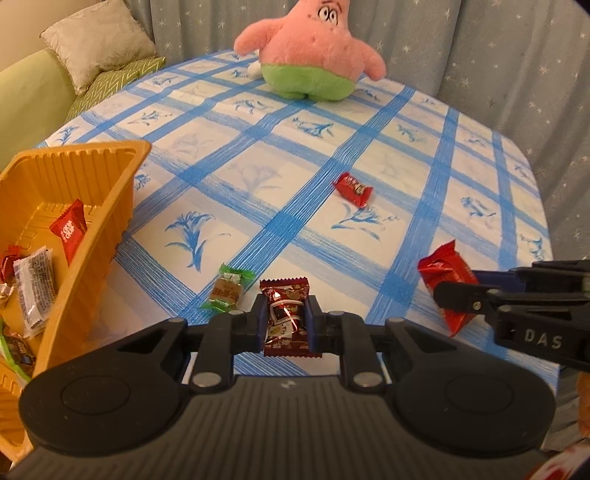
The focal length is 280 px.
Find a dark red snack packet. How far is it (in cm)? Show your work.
Position in the image: (355, 192)
Endpoints: (337, 180), (368, 199)
Size in the image = √((368 − 337)² + (199 − 180)²) = 36 px
Actual size ≈ 3.7 cm
Depth = focal length × actual size / size in the image = 280 × 3.7 / 36 = 28.8 cm
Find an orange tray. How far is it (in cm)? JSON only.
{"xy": [101, 172], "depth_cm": 21.9}
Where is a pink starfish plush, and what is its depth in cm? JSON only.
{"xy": [310, 54], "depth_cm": 32.8}
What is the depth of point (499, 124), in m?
0.497
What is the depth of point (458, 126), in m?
0.449
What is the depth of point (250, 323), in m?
0.107
